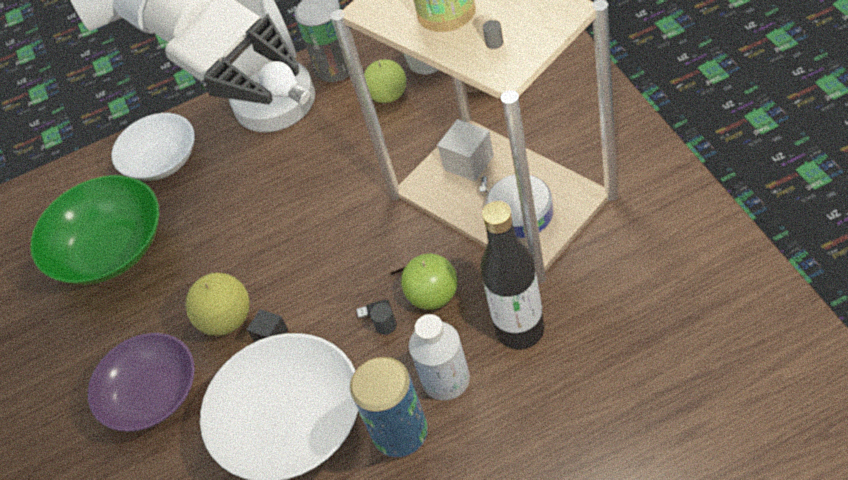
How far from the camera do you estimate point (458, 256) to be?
1.382m

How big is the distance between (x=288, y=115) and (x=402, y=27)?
1.398 ft

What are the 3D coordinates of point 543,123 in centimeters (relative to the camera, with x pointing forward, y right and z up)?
(149.3, 16.7, 16.3)

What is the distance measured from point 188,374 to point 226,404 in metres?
0.075

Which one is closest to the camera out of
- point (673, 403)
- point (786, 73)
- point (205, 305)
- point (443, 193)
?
point (673, 403)

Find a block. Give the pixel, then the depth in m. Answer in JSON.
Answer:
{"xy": [266, 326], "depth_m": 1.329}

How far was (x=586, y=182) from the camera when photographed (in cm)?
140.3

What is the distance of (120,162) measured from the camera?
1560 millimetres

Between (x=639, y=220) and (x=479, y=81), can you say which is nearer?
(x=479, y=81)

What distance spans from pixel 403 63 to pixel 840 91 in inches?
45.04

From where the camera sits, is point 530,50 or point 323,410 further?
point 323,410

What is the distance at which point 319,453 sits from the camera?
1232 mm

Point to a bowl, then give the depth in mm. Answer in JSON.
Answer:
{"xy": [279, 407], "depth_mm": 1289}

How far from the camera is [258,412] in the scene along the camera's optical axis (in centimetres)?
129.0

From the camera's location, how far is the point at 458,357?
1.212 m

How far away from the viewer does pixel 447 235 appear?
1405 millimetres

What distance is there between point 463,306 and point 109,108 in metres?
1.635

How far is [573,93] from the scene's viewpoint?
1517 mm

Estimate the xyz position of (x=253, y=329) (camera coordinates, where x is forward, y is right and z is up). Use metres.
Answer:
(1.330, -0.212, -0.111)
